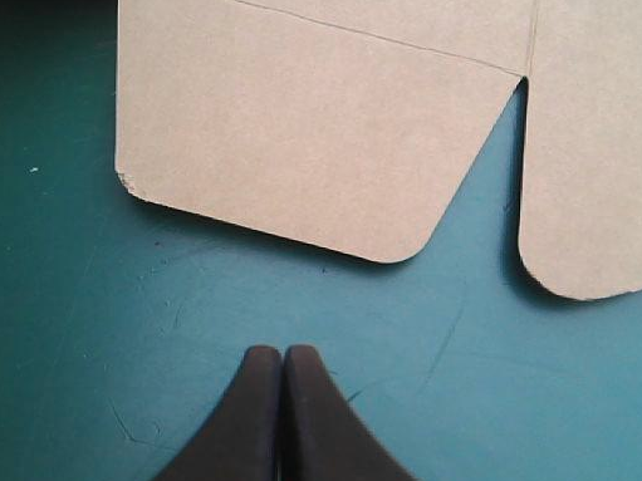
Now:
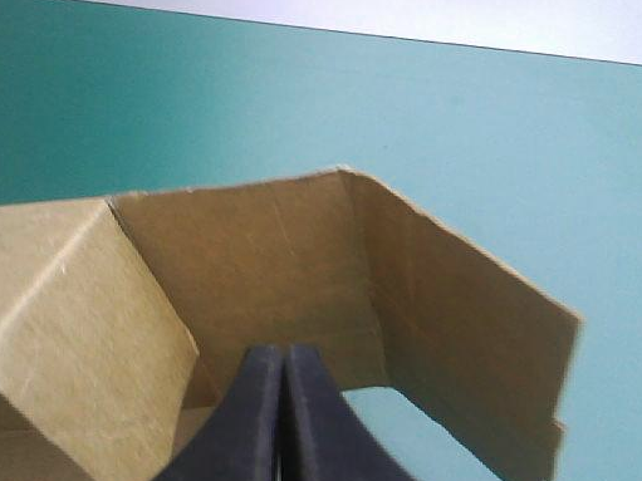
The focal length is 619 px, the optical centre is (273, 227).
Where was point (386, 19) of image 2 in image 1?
out of view
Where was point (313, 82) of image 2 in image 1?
out of view
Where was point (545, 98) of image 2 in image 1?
out of view
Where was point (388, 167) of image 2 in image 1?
out of view
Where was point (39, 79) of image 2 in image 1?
out of view
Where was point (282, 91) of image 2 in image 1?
out of view
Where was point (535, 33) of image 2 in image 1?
out of view
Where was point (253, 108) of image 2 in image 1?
out of view
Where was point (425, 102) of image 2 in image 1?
out of view
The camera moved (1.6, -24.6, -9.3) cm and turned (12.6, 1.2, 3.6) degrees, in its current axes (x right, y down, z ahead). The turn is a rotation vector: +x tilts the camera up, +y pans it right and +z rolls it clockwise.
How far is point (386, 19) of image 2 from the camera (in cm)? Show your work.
Same point in image 1: out of view, so can't triangulate
Depth ≈ 63.7 cm
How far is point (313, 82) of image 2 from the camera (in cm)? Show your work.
Same point in image 1: out of view, so can't triangulate
Depth ≈ 58.9 cm
